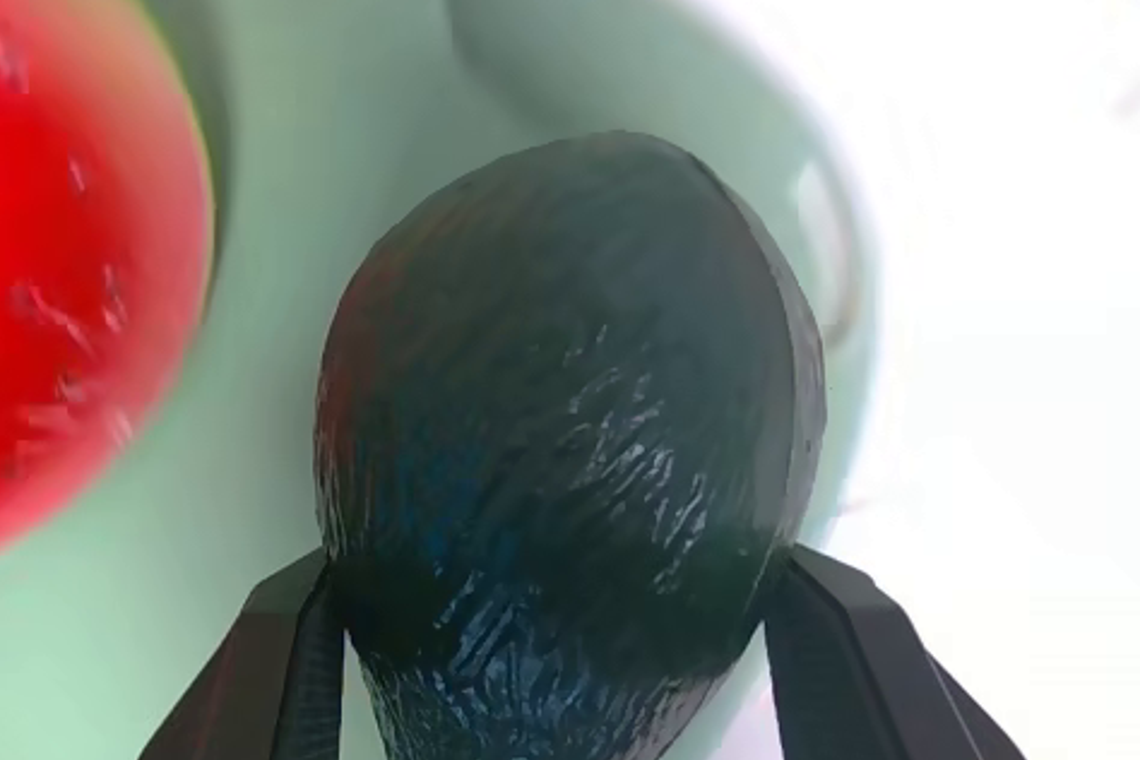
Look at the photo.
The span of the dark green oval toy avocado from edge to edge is 62 millimetres.
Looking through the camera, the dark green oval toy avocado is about 96 millimetres away.
